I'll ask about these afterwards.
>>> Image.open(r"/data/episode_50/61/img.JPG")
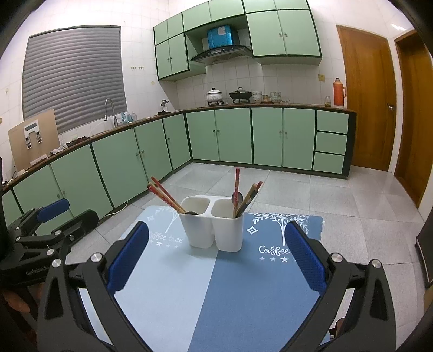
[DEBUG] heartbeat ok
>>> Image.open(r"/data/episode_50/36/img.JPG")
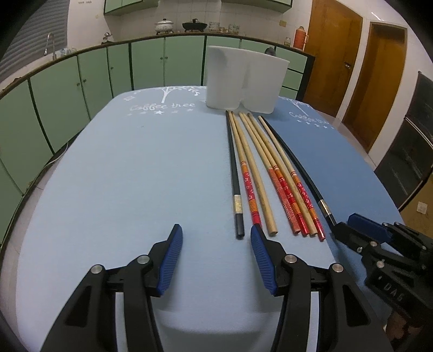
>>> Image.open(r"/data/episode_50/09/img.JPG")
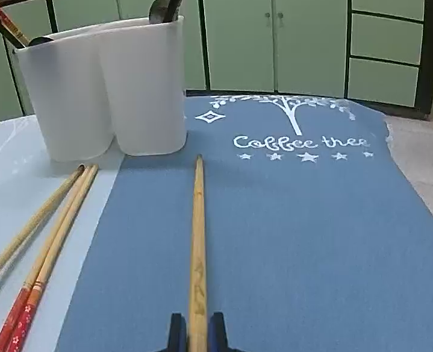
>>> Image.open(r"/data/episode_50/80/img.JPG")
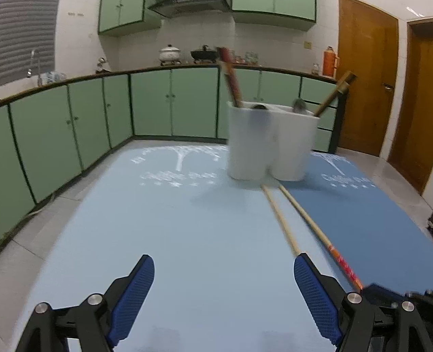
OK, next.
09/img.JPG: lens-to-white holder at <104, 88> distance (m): 0.322
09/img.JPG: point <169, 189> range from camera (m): 0.290
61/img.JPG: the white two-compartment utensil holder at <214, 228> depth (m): 0.365
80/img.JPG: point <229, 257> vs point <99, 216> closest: point <229, 257>
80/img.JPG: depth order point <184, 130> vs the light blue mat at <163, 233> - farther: point <184, 130>
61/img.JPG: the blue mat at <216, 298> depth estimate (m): 0.279
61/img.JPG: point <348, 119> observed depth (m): 1.226
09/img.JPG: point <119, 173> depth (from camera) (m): 0.319
